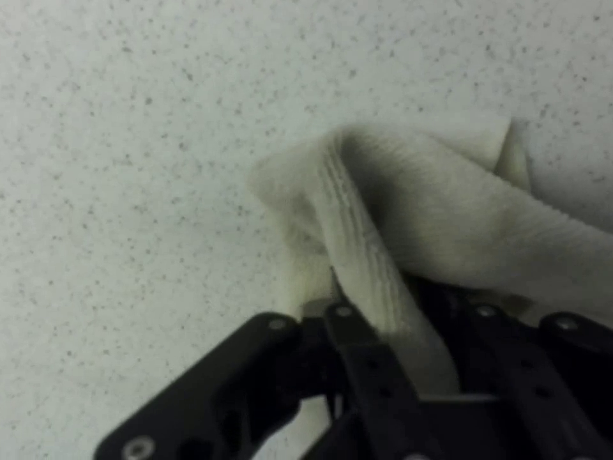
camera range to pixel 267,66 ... 16.1 cm
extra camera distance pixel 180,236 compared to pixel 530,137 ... 2.5 cm
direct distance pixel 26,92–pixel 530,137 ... 18.1 cm
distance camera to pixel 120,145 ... 17.5 cm
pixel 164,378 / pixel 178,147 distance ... 10.9 cm
